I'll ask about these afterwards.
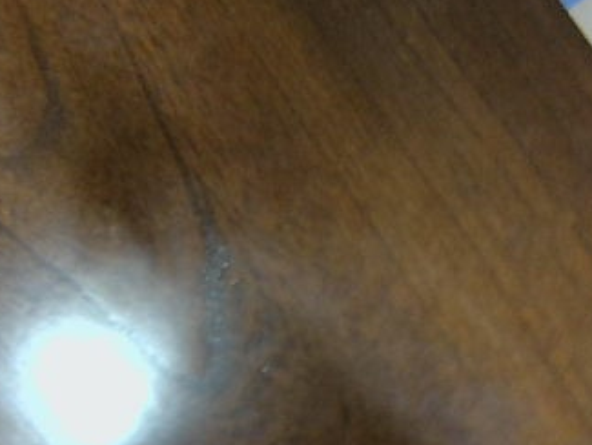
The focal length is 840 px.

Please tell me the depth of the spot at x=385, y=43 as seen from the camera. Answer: I'd estimate 29.8cm.
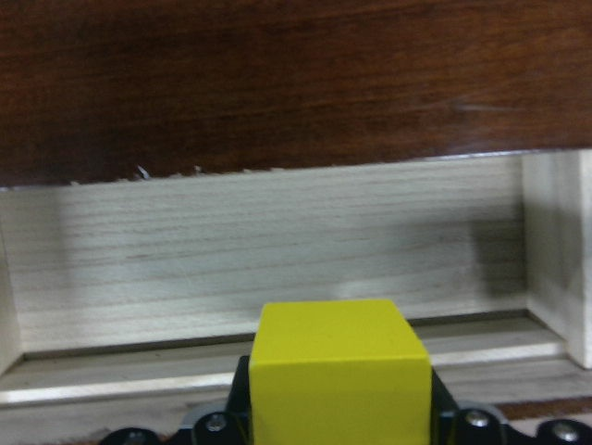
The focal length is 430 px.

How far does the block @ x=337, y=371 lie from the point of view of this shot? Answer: Approximately 12.0cm.
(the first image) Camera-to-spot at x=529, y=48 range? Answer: Looks like 31.0cm.
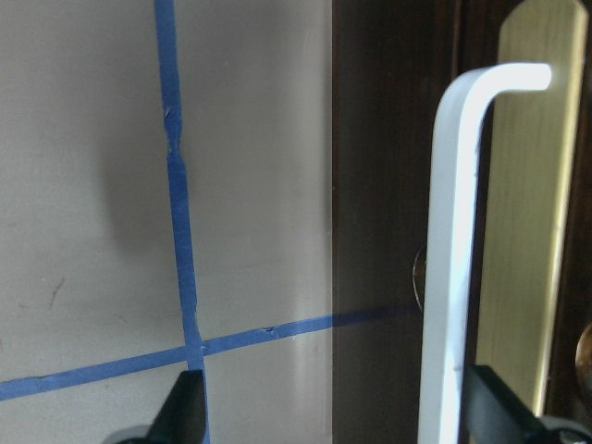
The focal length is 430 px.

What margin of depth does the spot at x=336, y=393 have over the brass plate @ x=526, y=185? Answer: Around 17.5cm, I think.
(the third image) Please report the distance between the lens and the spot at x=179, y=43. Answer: 23.5cm from the camera.
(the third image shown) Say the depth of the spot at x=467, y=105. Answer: It's about 13.3cm away.
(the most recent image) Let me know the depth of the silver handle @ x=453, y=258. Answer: About 14.7cm from the camera.
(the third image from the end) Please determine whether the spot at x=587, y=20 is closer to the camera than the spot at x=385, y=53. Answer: no
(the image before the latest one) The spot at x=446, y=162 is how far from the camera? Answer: It's 20.3cm away.
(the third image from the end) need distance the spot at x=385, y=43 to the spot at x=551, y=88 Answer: My estimate is 6.4cm.
